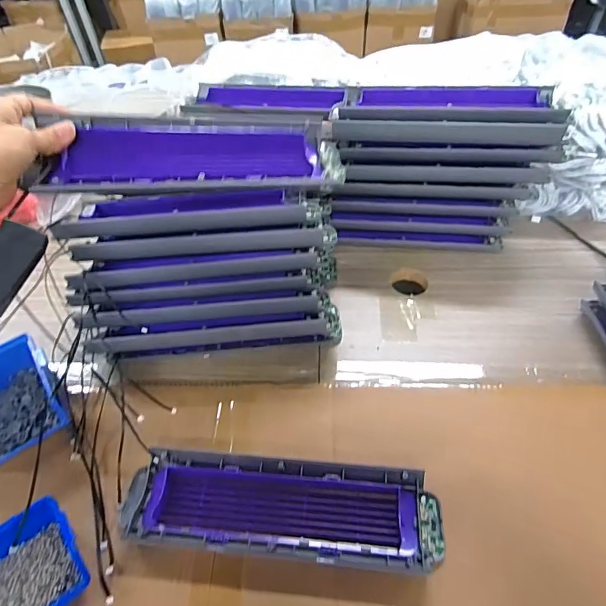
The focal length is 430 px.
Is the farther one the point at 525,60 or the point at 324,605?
the point at 525,60

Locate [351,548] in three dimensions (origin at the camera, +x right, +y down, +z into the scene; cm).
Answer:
(4.3, 21.7, 37.9)

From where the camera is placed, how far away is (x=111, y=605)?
365mm

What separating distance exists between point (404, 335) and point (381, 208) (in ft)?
0.62

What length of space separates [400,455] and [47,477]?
1.213ft

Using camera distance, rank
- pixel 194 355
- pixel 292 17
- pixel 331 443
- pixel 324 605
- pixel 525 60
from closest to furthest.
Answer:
pixel 324 605 < pixel 331 443 < pixel 194 355 < pixel 525 60 < pixel 292 17

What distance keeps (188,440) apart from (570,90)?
72.2 centimetres

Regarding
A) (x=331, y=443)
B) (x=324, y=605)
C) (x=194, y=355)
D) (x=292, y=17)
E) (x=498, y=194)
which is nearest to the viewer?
(x=324, y=605)

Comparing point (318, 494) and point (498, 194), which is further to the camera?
point (498, 194)

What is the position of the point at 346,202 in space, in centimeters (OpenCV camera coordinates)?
(6.2, -14.3, 60.7)

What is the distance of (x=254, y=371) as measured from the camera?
51.1cm

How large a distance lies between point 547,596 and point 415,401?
0.20 m

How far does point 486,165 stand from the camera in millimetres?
555

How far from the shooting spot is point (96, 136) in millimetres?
384

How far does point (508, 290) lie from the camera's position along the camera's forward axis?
593 millimetres

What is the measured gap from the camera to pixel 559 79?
0.64 metres

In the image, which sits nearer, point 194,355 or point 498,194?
point 194,355

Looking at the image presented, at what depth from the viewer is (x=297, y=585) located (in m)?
0.38

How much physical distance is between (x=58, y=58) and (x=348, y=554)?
9.045 feet

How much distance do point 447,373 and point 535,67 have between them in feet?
1.67

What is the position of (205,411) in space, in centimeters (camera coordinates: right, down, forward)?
(-11.1, 12.2, 48.1)

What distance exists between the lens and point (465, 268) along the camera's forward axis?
62.7 cm

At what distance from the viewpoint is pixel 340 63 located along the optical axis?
84.2 centimetres
